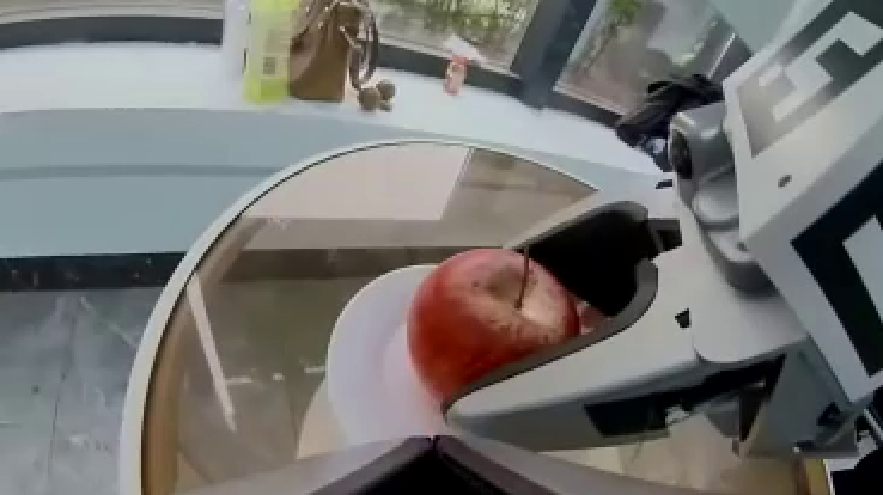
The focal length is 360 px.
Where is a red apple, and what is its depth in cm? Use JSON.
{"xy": [472, 321], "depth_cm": 13.8}
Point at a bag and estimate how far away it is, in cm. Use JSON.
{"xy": [333, 49], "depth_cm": 50.8}
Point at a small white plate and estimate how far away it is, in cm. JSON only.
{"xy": [376, 398], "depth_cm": 18.0}
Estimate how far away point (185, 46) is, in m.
0.579
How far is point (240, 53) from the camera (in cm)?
47.9
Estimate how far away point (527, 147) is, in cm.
75.6
